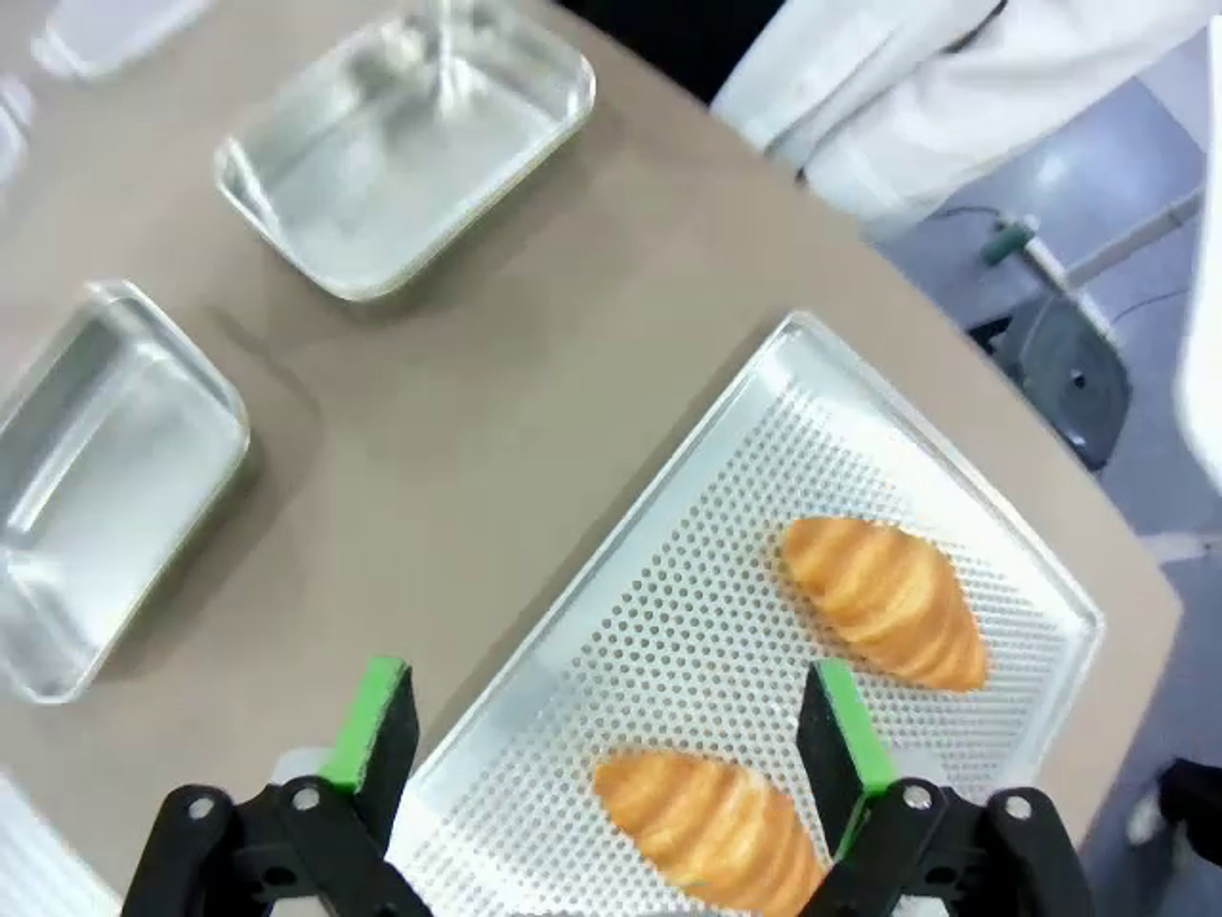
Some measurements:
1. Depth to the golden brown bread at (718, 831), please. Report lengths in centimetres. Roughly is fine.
Roughly 28cm
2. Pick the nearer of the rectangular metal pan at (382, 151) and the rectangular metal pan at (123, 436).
The rectangular metal pan at (123, 436)
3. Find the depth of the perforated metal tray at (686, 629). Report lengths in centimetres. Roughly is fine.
Roughly 34cm
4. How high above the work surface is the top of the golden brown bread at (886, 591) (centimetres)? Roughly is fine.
Roughly 5cm
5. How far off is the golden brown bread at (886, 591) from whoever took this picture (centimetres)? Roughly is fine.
Roughly 32cm
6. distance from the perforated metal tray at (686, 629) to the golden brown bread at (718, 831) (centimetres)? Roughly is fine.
Roughly 10cm
